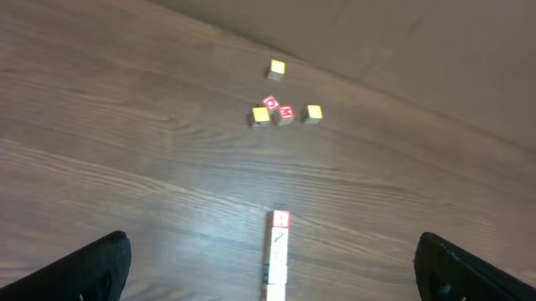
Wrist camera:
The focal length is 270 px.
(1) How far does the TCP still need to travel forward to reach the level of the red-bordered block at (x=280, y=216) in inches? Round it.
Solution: approximately 12 in
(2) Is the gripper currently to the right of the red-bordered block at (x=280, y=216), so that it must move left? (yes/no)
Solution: no
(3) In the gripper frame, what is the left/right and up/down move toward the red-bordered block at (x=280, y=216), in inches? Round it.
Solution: right by 1 in and down by 10 in
